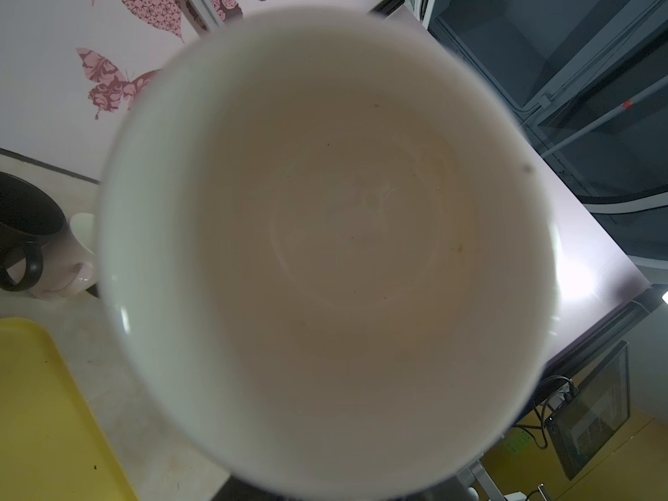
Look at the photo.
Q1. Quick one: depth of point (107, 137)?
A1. 0.628 m

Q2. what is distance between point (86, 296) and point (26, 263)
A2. 0.156 m

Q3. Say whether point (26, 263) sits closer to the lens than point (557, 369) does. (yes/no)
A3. yes

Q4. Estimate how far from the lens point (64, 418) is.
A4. 0.331 m

